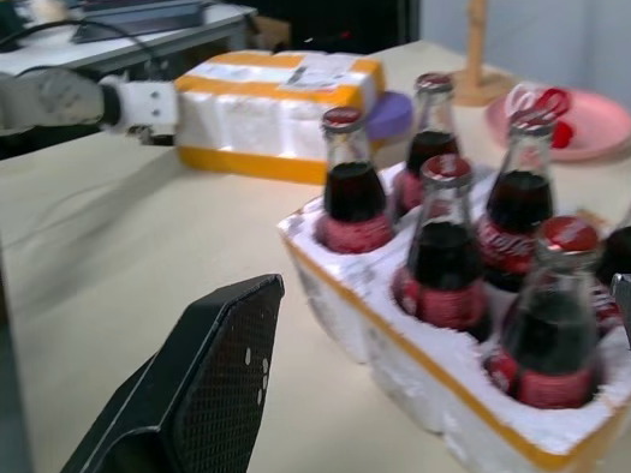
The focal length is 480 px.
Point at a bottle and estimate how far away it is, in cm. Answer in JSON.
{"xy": [439, 283], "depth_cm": 26.7}
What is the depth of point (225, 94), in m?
0.56
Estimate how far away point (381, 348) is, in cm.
30.3
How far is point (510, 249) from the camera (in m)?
0.30
